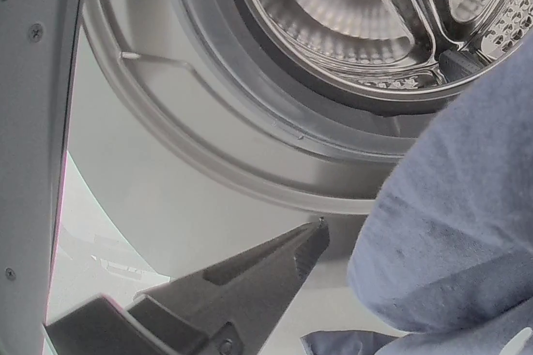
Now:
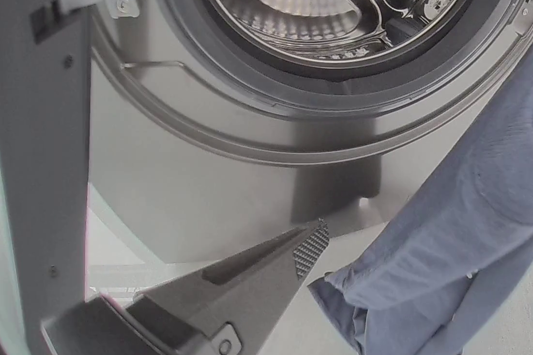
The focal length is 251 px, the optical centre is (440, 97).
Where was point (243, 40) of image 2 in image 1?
[279, 52]
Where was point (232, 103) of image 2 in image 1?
[248, 126]
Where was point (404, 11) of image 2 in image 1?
[460, 44]
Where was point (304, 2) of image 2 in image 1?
[355, 22]
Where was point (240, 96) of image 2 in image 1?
[259, 119]
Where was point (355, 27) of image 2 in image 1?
[405, 55]
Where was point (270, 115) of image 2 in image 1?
[295, 148]
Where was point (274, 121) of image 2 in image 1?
[300, 156]
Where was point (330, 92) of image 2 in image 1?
[375, 130]
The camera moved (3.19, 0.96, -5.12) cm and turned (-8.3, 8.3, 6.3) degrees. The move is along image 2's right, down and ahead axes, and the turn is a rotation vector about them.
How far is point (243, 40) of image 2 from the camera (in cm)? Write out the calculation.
Match in image 1: (279, 52)
Lens distortion: too large to triangulate
Depth by eye ≈ 19.4 cm
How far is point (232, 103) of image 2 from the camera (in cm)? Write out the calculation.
Match in image 1: (248, 126)
Lens distortion: too large to triangulate
Depth by eye ≈ 17.1 cm
